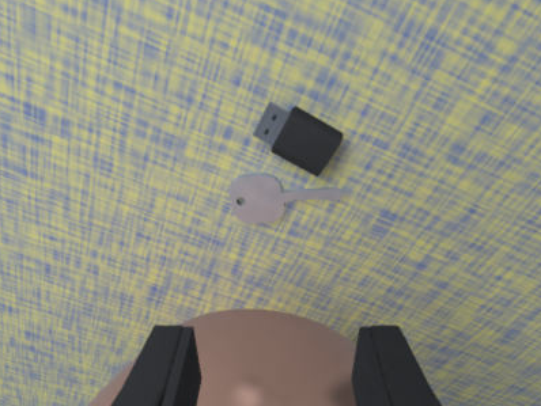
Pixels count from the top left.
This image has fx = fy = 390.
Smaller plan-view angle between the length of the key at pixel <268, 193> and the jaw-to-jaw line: 7 deg
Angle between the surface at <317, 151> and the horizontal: 0 deg
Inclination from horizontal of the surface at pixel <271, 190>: 0 deg
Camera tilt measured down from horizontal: 60 deg
